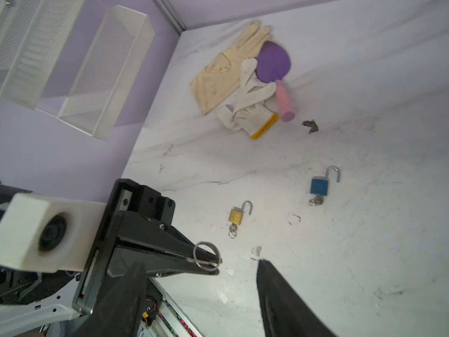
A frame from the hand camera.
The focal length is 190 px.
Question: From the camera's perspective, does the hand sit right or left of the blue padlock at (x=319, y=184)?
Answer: Left

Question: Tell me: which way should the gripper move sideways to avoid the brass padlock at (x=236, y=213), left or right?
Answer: Left

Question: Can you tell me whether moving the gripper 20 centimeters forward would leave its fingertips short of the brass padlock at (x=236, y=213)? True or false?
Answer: True

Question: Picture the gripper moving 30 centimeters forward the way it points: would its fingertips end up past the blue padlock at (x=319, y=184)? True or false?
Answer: True

